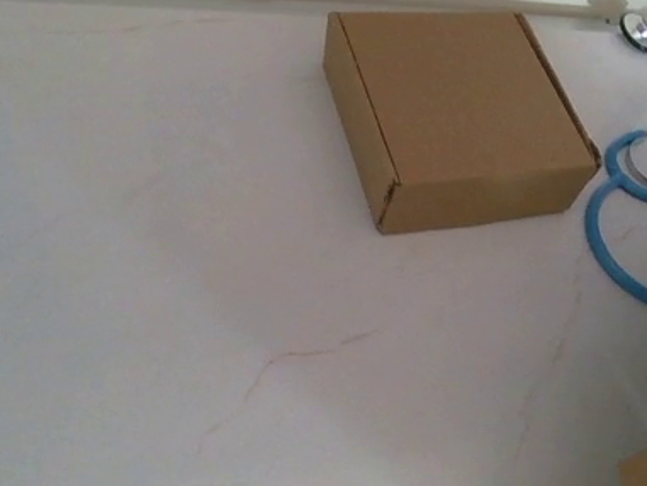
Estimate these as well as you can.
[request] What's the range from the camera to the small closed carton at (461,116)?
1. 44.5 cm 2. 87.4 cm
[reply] 1
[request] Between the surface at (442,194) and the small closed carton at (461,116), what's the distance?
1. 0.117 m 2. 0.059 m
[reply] 2
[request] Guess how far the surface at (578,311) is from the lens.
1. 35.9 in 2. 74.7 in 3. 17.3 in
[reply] 3
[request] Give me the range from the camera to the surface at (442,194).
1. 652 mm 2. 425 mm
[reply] 2
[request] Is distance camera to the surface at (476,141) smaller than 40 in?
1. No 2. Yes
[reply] 2
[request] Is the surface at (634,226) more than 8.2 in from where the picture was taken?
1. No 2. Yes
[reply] 2
